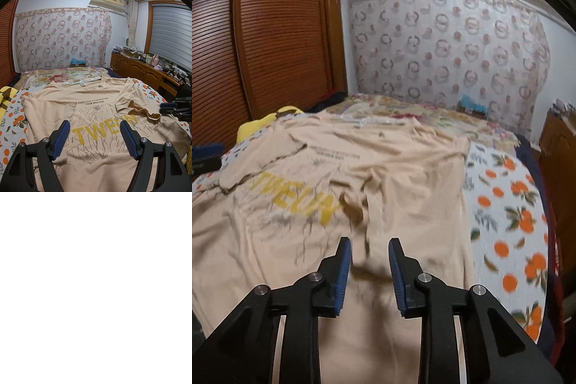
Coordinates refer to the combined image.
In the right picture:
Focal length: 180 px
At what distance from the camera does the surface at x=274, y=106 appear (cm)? Its depth is about 85.0 cm.
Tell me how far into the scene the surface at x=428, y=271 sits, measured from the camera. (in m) It's roughly 0.150 m from the lens.
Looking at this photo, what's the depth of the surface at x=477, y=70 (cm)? I'd estimate 138.4 cm.
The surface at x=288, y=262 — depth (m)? About 0.153 m.
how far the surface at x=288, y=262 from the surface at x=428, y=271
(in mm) Best guess: 135 mm.
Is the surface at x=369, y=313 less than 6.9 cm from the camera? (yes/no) No.
